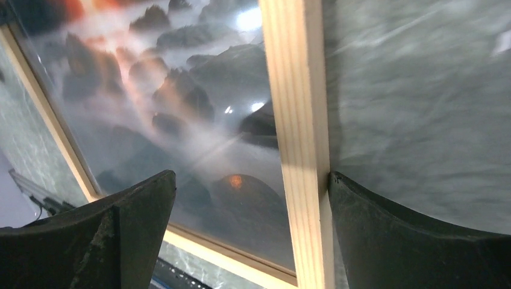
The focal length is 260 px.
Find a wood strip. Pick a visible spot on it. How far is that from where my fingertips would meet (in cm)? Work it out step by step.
Where the fingertips would meet: at (250, 176), depth ≈ 14.9 cm
Wood strip: at (291, 16), depth ≈ 10.7 cm
Ahead = object depth − fingertip depth = 10.7 − 14.9 = -4.2 cm
Right of the fingertips ≈ 1.9 cm
Down from the fingertips ≈ -7.1 cm
Straight-line distance = √(ahead² + right² + down²) = √((-4.2)² + 1.9² + (-7.1)²) = 8.5 cm
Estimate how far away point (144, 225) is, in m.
0.109
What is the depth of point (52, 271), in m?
0.062
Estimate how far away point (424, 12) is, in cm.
9.8
